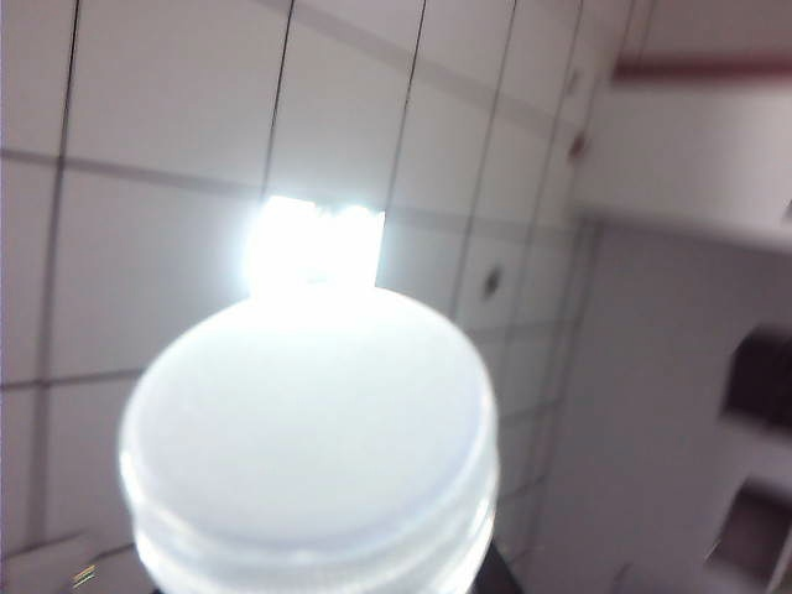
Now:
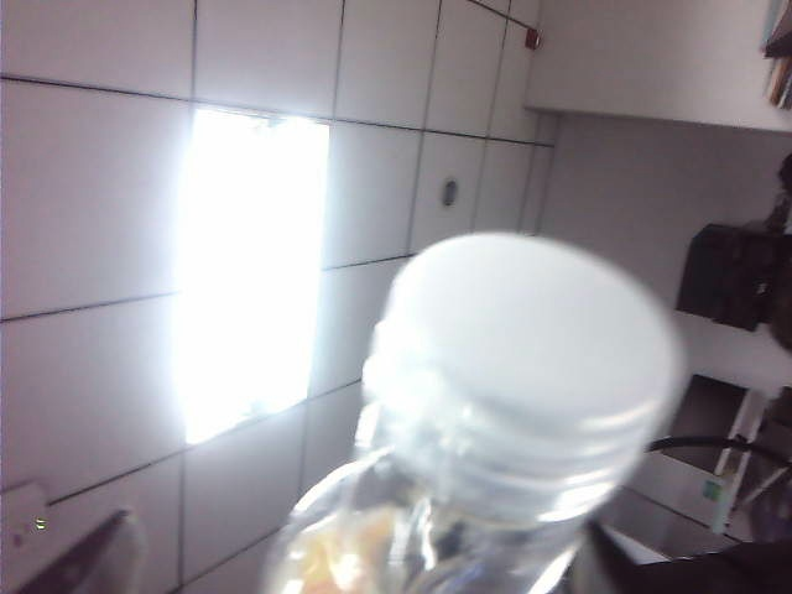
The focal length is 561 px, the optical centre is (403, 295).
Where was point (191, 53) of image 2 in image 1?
[267, 149]
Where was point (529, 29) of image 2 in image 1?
[577, 133]
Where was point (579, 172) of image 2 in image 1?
[622, 268]
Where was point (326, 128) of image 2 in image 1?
[380, 214]
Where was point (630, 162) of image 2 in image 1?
[673, 263]
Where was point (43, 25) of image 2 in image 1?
[144, 120]
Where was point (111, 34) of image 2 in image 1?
[201, 130]
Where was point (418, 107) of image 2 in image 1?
[467, 200]
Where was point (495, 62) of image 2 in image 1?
[543, 162]
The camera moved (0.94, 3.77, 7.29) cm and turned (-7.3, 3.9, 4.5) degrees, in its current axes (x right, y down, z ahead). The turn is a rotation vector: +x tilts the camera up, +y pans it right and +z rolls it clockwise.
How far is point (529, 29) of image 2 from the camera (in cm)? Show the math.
Match in image 1: (577, 133)
Lens distortion: small
With the camera's turn undone = (577, 133) rotated by (7.3, -3.9, -4.5) degrees = (527, 44)
Disparity in y = 44 − 29 = 15 px
Pixels from centre = 44 − 295 = -251 px
Depth = (focal length × move down − pixels from centre × move ahead) ÷ disparity = (561 × 3.77 − (-251) × 7.29) ÷ 15 = (2114.97 − (-1829.79)) ÷ 15 = 3944.76 ÷ 15 = 263.0 cm
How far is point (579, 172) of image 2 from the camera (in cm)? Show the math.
Match in image 1: (622, 268)
Lens distortion: small
With the camera's turn undone = (622, 268) rotated by (7.3, -3.9, -4.5) degrees = (577, 181)
Disparity in y = 181 − 172 = 9 px, too small to triangulate
Estimated depth ≈ 306.3 cm
